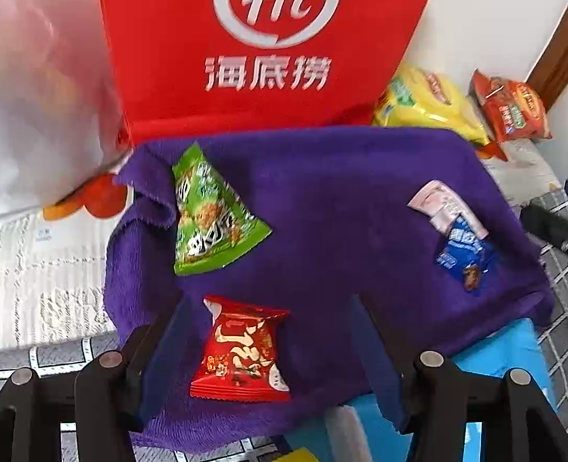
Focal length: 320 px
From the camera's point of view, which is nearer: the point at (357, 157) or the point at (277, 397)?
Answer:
Pretty sure it's the point at (277, 397).
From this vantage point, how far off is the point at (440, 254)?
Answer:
Roughly 24.2cm from the viewpoint.
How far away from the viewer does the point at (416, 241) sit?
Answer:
It's roughly 26.4cm from the lens.
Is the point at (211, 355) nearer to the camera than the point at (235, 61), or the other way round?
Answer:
Going with the point at (211, 355).
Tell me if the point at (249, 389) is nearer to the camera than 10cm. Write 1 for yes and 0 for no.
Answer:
0
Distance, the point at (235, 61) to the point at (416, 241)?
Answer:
They're about 20.6cm apart.
